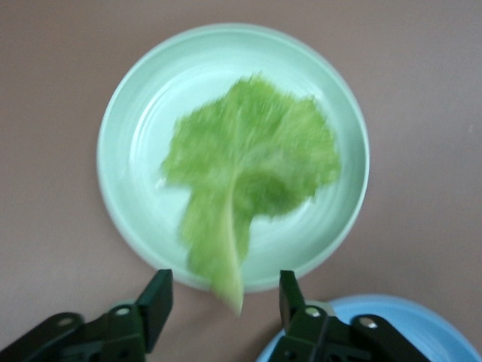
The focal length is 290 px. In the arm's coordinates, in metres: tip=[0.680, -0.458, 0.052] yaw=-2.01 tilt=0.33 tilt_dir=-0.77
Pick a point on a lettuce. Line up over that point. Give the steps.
Lettuce: at (253, 154)
Where the gripper would land: (223, 288)
Gap right in the picture: about 0.024 m
Gap up in the picture: about 0.095 m
Picture right, in the arm's axes = (cos(yaw), sin(yaw)) = (cos(-2.01), sin(-2.01)) = (-0.425, -0.905)
Picture up, in the arm's axes = (-sin(yaw), cos(yaw)) = (0.905, -0.425)
Move = gap right * picture right + gap up * picture up = 0.024 * (-0.425, -0.905) + 0.095 * (0.905, -0.425) = (0.076, -0.062) m
Goal = tip + move = (0.680, -0.458) + (0.076, -0.062) = (0.756, -0.520) m
Length of the move = sqrt(0.076^2 + (-0.062)^2) = 0.098 m
Lined up before the move (within 0.02 m)? 0.098 >= 0.02, so no
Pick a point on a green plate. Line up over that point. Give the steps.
Green plate: at (193, 68)
Where the gripper would land: (223, 288)
Gap right in the picture: about -0.024 m
Gap up in the picture: about 0.166 m
Picture right, in the arm's axes = (cos(yaw), sin(yaw)) = (cos(-2.01), sin(-2.01)) = (-0.425, -0.905)
Picture up, in the arm's axes = (-sin(yaw), cos(yaw)) = (0.905, -0.425)
Move = gap right * picture right + gap up * picture up = -0.024 * (-0.425, -0.905) + 0.166 * (0.905, -0.425) = (0.160, -0.049) m
Goal = tip + move = (0.680, -0.458) + (0.160, -0.049) = (0.840, -0.507) m
Length of the move = sqrt(0.160^2 + (-0.049)^2) = 0.167 m
Lined up before the move (within 0.02 m)? 0.167 >= 0.02, so no
